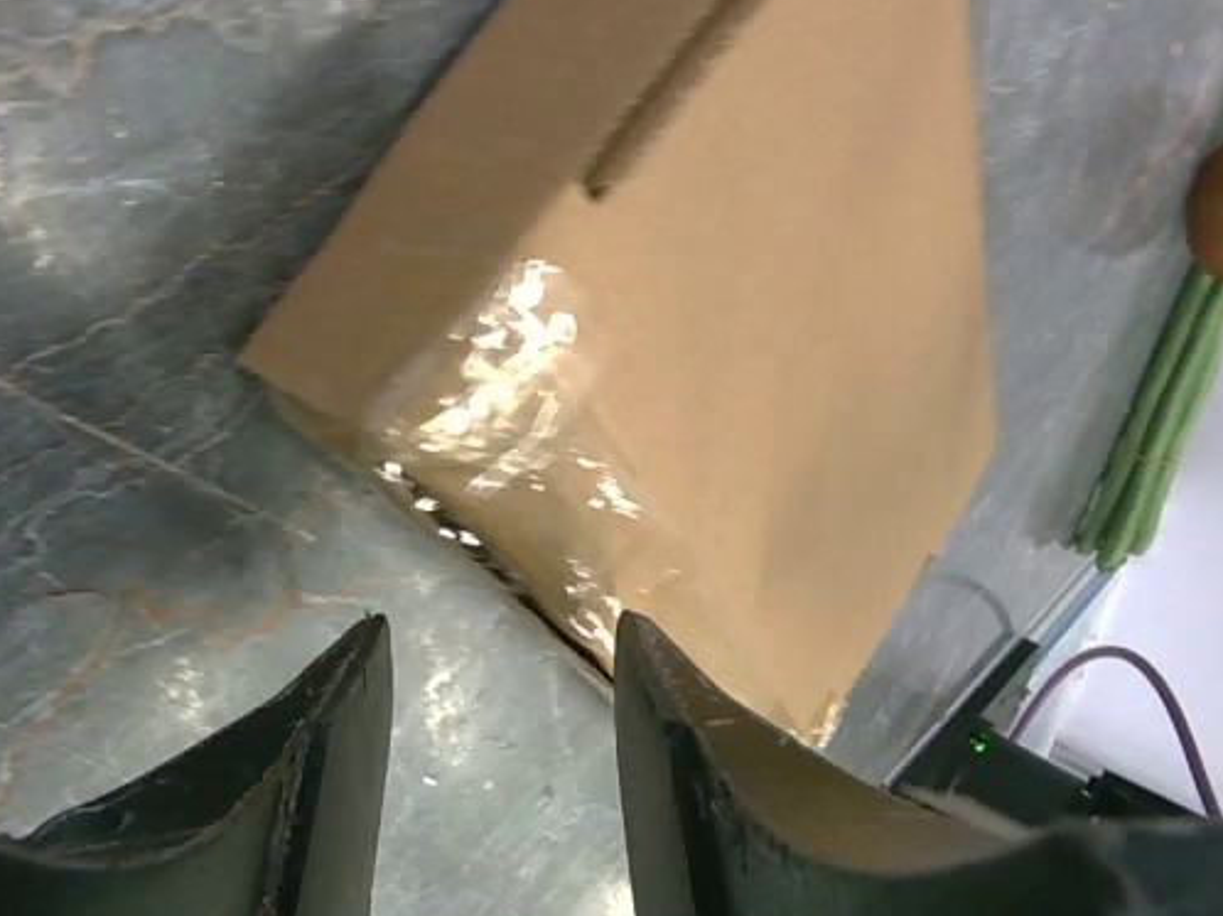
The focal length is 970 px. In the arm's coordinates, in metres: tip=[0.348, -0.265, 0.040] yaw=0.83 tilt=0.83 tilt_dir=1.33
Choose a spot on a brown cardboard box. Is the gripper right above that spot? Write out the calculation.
Brown cardboard box: pixel (713, 124)
Where the gripper would land: (386, 568)
Offset right in the image ≈ 0.029 m
Offset up in the image ≈ 0.073 m
Image right, in the arm's axes = (cos(yaw), sin(yaw)) = (cos(0.83), sin(0.83)) = (0.675, 0.738)
Image up, in the arm's axes = (-sin(yaw), cos(yaw)) = (-0.738, 0.675)
Move = offset right · image right + offset up · image up = 0.029 · (0.675, 0.738) + 0.073 · (-0.738, 0.675) = (-0.034, 0.071) m
Goal = tip + move = (0.348, -0.265) + (-0.034, 0.071) = (0.314, -0.194) m
Distance to move = √((-0.034)² + 0.071²) = 0.079 m
Lined up (within 0.02 m)? 0.079 ≥ 0.02, so no
